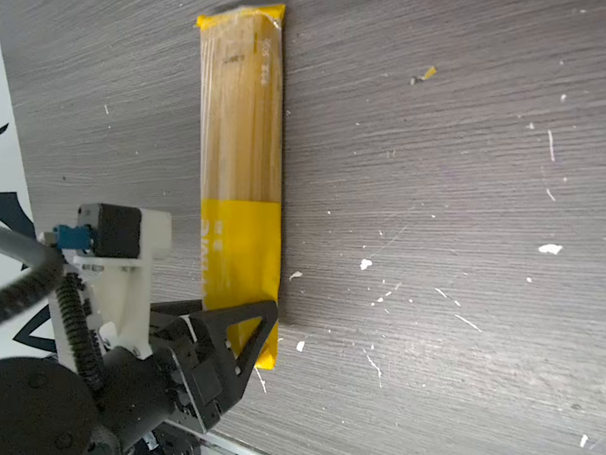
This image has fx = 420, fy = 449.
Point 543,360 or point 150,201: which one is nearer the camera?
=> Point 543,360.
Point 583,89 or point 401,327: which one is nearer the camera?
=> Point 583,89.
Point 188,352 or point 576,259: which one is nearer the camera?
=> Point 576,259.
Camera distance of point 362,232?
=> Around 12.5 in.
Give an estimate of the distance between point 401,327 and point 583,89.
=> Around 7.4 in.
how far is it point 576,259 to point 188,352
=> Around 9.8 in.
